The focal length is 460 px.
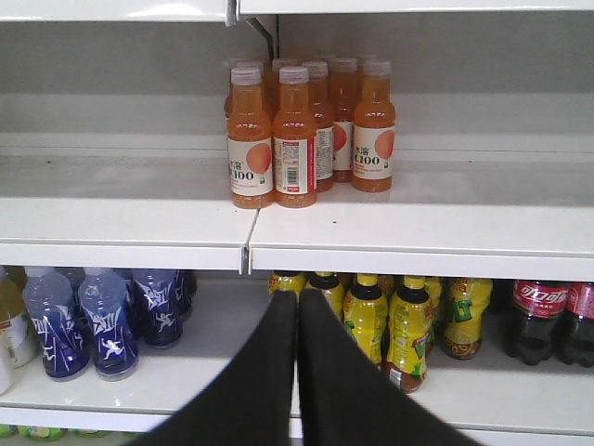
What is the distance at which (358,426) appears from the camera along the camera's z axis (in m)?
0.062

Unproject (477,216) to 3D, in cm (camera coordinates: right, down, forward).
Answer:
(25.2, 1.2, 64.0)

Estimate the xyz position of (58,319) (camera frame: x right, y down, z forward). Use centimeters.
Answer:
(-37.3, 17.4, 72.8)

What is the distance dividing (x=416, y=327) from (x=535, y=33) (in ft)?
1.702

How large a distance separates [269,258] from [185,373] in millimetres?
332

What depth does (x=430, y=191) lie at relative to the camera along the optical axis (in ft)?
2.373

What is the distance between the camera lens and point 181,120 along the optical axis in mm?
866

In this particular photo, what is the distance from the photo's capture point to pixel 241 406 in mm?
67

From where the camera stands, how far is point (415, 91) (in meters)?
0.818

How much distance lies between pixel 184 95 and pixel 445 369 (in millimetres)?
664

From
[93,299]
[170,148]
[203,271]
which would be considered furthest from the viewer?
[203,271]

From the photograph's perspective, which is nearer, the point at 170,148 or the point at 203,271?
the point at 170,148

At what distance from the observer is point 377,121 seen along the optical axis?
68.2 centimetres

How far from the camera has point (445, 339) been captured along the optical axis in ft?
2.610

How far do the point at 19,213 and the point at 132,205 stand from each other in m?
0.157

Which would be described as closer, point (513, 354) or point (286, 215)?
point (286, 215)

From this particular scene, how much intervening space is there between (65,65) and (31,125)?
0.145m

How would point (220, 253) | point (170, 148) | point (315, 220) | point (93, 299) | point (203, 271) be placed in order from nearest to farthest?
point (220, 253)
point (315, 220)
point (93, 299)
point (170, 148)
point (203, 271)

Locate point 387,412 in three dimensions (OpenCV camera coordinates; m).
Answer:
(0.013, 0.029, 0.066)

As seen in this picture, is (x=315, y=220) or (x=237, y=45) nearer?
(x=315, y=220)

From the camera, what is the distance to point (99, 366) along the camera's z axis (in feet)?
2.489

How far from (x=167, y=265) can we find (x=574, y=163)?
2.353 ft

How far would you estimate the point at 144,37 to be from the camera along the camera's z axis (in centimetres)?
81.0
